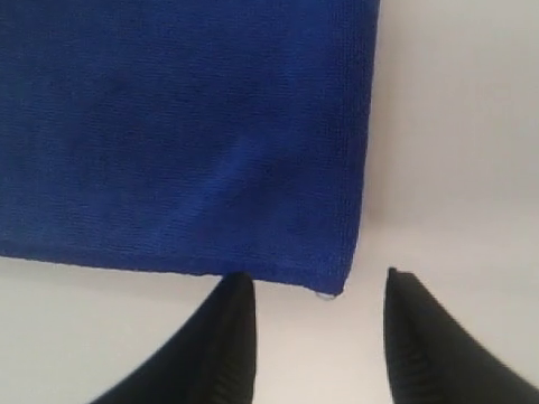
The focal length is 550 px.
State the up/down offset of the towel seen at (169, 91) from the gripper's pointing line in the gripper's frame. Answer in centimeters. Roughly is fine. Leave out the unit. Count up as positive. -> 3
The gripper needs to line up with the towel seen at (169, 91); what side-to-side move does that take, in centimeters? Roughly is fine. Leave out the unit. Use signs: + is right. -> -5
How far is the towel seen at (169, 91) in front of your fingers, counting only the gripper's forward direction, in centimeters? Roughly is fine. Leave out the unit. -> 9
